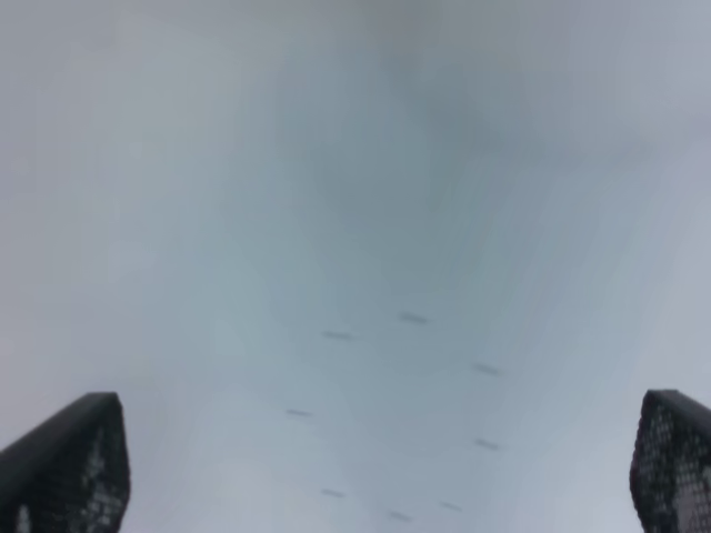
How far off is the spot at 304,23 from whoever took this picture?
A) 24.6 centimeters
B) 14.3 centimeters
A)
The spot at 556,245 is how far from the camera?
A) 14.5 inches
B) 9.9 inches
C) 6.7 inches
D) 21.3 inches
B)
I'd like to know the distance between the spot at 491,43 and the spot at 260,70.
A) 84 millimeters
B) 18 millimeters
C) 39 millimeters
A)
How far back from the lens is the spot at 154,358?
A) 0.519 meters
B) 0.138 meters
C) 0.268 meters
C)
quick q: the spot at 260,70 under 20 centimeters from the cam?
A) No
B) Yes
A)
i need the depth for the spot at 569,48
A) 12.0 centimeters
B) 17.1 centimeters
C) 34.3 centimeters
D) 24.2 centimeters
D)
